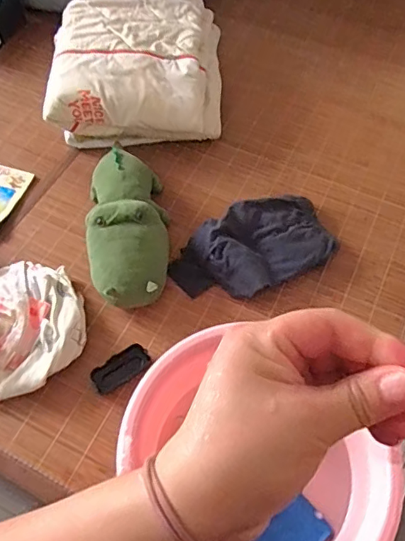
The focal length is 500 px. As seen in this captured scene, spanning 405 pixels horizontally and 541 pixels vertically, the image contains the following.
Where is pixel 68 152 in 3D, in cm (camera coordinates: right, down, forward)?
(-33.4, -29.5, 123.9)

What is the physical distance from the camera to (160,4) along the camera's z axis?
1.346 m

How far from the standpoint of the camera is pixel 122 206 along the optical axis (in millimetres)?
999

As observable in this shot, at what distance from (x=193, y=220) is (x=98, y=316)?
308 millimetres

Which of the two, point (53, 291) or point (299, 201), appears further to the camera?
point (299, 201)

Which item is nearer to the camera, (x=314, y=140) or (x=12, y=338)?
(x=12, y=338)

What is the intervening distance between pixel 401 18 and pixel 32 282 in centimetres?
150.0

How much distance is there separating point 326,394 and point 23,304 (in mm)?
852

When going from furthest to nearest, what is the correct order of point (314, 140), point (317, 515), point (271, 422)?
1. point (314, 140)
2. point (317, 515)
3. point (271, 422)

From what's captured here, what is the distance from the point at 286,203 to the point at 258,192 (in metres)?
0.099

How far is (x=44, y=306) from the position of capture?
3.174 feet

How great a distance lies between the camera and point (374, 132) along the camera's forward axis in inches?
51.30

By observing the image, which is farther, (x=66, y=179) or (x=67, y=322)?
(x=66, y=179)

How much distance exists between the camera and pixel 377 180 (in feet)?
3.944

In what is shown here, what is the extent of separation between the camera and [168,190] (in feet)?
3.882

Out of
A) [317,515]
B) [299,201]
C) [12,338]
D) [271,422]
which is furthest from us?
[299,201]

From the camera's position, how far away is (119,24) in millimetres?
1262

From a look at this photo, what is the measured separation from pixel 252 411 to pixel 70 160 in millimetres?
1139

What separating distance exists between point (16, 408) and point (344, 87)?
1207mm

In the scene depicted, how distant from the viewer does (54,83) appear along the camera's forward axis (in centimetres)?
117.2

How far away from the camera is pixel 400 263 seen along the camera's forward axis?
42.65 inches

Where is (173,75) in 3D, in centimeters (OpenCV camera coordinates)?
(-7.0, -46.4, 117.9)

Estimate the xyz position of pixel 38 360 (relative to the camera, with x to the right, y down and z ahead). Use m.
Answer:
(-0.296, 0.161, 0.909)
